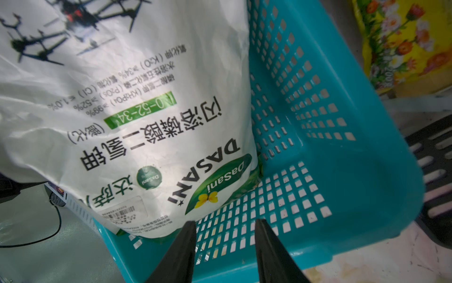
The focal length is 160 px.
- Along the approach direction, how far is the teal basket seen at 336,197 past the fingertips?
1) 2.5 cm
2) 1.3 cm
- 1
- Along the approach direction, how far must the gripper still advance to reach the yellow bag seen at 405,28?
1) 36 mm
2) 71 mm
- 2
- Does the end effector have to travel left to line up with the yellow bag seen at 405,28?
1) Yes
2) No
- 2
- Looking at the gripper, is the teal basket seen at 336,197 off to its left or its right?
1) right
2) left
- 1
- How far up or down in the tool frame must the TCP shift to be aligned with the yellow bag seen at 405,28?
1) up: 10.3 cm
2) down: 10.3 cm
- 1
